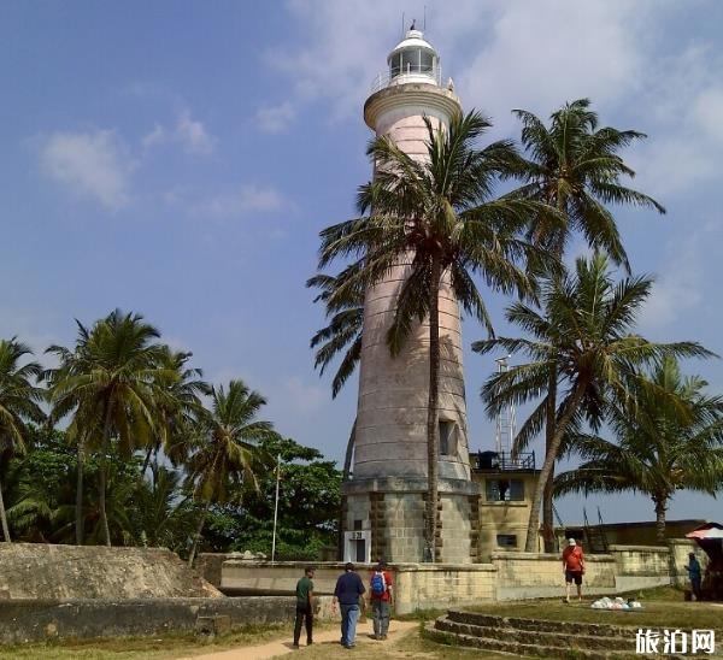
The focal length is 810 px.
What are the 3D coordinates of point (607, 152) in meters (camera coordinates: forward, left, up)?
(29.31, -8.92, 6.43)

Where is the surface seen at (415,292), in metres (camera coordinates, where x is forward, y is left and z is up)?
(24.64, -1.63, 1.15)

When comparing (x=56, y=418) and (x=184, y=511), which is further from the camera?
(x=184, y=511)

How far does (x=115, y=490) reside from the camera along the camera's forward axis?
37.1 metres

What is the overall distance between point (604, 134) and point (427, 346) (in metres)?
10.6

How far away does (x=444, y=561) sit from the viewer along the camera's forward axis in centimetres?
2350

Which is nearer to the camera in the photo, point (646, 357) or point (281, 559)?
point (646, 357)

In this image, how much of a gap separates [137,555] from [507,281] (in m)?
12.5

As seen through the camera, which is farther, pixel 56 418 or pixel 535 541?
pixel 56 418

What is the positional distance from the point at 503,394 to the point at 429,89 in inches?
417

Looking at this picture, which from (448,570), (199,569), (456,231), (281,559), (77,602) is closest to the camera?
(77,602)

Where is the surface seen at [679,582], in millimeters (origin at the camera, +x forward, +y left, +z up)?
(23344, -9151, -7276)

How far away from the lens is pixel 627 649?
37.0 ft

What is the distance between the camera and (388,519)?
23.8 meters

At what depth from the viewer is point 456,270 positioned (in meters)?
24.6

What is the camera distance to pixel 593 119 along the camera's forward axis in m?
29.8

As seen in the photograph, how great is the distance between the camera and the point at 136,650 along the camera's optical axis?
42.6 ft

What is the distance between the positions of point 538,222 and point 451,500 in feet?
32.3

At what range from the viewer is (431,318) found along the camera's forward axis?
77.3 ft

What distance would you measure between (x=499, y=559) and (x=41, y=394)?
73.1ft

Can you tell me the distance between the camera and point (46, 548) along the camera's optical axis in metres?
16.1

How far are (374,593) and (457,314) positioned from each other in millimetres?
13348

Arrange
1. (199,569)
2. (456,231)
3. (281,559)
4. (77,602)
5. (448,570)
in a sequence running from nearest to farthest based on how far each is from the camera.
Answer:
1. (77,602)
2. (448,570)
3. (456,231)
4. (199,569)
5. (281,559)
